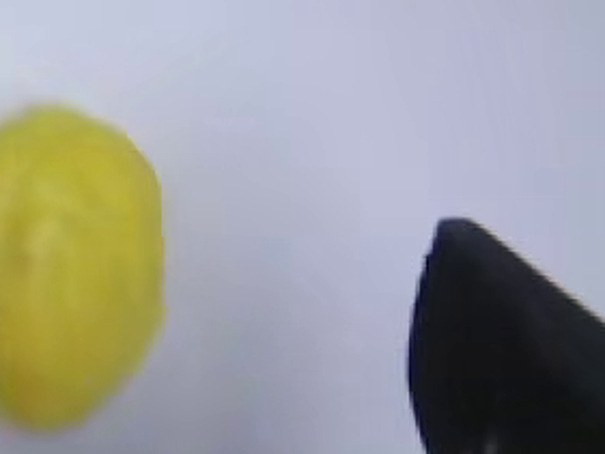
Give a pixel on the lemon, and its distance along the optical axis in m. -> (x=48, y=259), 0.235 metres
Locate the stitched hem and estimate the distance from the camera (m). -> stitched hem not visible
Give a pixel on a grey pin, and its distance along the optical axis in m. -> not found
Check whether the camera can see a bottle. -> no
